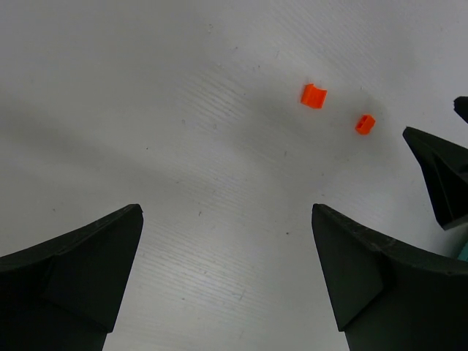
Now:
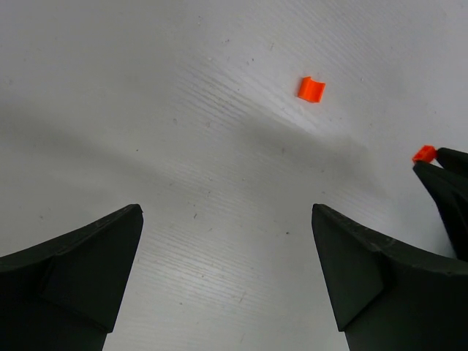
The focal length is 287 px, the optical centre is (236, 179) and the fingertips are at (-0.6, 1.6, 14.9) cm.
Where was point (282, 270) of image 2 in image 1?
[282, 269]
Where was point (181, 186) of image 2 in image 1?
[187, 185]
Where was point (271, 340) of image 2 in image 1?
[270, 337]
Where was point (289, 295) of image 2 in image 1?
[289, 293]
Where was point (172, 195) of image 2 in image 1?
[177, 193]
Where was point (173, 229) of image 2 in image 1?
[178, 225]
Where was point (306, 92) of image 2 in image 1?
[309, 99]
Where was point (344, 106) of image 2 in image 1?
[344, 112]
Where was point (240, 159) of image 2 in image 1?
[245, 160]
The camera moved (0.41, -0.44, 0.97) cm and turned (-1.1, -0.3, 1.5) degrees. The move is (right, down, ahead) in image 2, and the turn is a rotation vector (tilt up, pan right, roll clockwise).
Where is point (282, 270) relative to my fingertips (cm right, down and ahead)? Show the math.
Same point in image 1: (282, 269)
Lens distortion: small
With the camera's turn undone = (282, 269) rotated by (1.1, 0.3, -1.5) degrees = (286, 262)
Parallax in y = 262 - 270 = -8 px, too small to triangulate
Estimated depth ≈ 25.9 cm
Right of the camera = (x - centre x) · depth / focal length = (282 - 236) · 25.9 / 287 = 4.2 cm
Down from the camera = (y - centre y) · depth / focal length = (270 - 179) · 25.9 / 287 = 8.2 cm
Offset = (right, down, depth) - fingertips = (4.2, 8.2, 25.9) - (-0.6, 1.6, 14.9) = (4.8, 6.6, 11.0) cm
Between the fingers? no
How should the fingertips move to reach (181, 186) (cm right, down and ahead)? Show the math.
Same point in image 1: (187, 185)
Lens distortion: small
With the camera's turn undone = (187, 185) rotated by (1.1, 0.3, -1.5) degrees = (189, 181)
Parallax in x = 189 - 181 = 8 px, too small to triangulate
Estimated depth ≈ 21.4 cm
Right of the camera = (x - centre x) · depth / focal length = (181 - 236) · 21.4 / 287 = -4.1 cm
Down from the camera = (y - centre y) · depth / focal length = (186 - 179) · 21.4 / 287 = 0.5 cm
Offset = (right, down, depth) - fingertips = (-4.1, 0.5, 21.4) - (-0.6, 1.6, 14.9) = (-3.5, -1.1, 6.5) cm
Between the fingers? no
